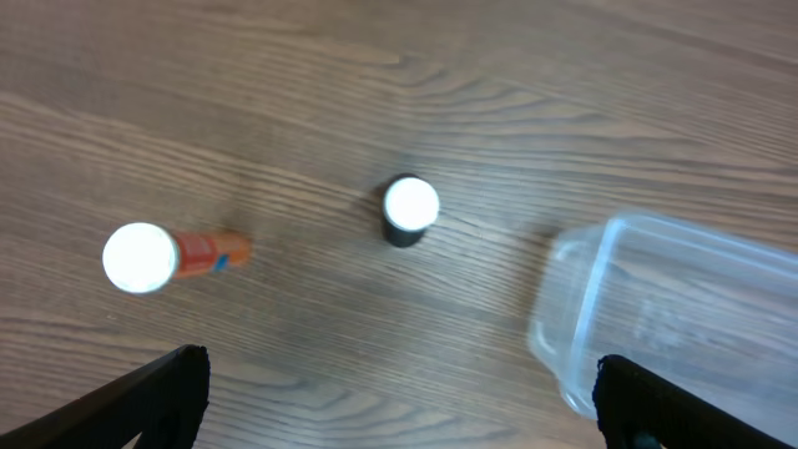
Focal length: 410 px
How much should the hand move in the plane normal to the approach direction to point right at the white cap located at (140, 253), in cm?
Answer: The in-plane displacement from the gripper axis to the white cap located at (140, 253) amounts to 12.7 cm to the left and 2.6 cm down.
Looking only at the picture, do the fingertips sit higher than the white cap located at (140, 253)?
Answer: No.
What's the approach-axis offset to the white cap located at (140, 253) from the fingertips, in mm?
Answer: Approx. 99 mm.
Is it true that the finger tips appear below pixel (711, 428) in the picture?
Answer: No.
